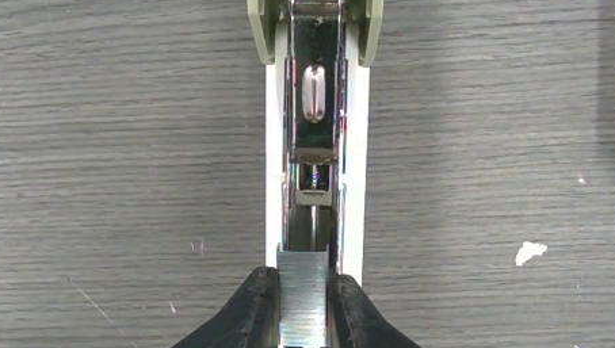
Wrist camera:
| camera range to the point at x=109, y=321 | 0.192 m. |
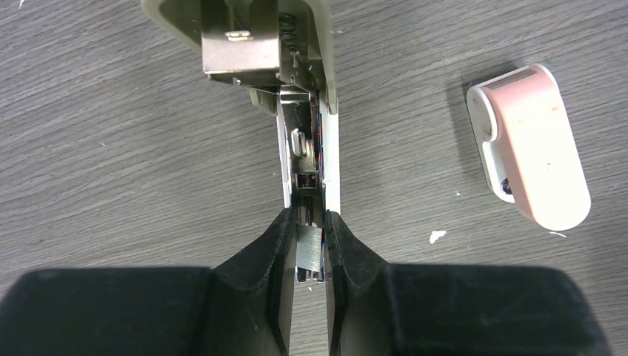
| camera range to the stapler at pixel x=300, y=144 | 0.134 m. |
